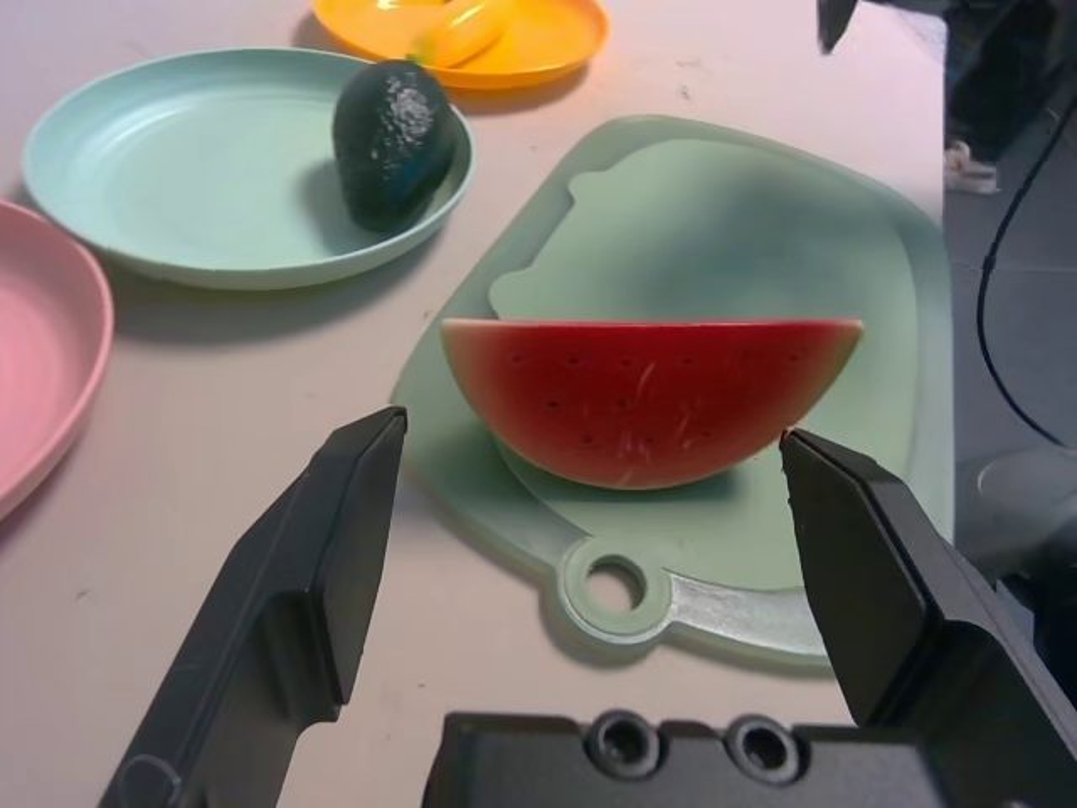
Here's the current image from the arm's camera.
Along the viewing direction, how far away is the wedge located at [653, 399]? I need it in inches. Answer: Close to 8.2 inches.
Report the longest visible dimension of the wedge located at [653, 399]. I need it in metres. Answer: Somewhere around 0.116 metres.
